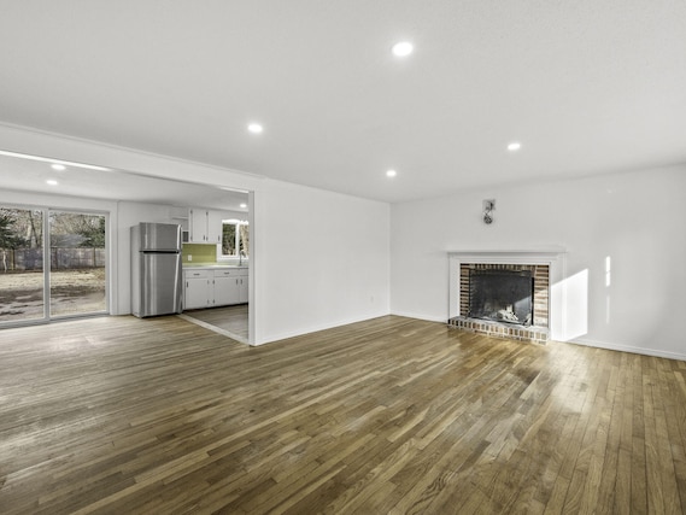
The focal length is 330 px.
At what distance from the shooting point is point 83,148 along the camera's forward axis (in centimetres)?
309

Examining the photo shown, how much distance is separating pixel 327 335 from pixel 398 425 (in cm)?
266

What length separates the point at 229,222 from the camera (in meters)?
8.30

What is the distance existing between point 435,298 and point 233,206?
15.8 ft

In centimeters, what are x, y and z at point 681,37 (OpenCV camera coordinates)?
(168, -108, 160)

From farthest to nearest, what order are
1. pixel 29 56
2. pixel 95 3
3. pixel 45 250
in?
pixel 45 250
pixel 29 56
pixel 95 3

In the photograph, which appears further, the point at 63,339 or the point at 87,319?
the point at 87,319

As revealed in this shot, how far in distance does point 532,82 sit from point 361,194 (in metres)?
3.89

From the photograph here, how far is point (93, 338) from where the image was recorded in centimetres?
487

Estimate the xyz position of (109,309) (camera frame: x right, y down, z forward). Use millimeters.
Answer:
(-4785, 1060, 6745)

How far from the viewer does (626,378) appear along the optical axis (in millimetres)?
3264

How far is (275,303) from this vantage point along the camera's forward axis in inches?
187

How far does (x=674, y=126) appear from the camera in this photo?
8.86ft

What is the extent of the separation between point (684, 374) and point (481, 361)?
77.8 inches

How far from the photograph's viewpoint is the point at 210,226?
780 centimetres

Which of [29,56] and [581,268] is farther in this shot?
[581,268]

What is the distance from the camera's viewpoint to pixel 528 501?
1648 millimetres

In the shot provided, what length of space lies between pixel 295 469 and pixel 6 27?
2.71 m

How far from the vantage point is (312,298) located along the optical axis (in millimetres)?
5302

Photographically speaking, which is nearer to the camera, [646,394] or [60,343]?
[646,394]

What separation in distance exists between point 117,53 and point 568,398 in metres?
4.06

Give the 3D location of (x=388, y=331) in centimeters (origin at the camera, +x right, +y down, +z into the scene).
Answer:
(74, 118, 523)

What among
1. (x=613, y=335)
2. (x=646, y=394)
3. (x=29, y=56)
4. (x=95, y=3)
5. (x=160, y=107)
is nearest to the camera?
(x=95, y=3)
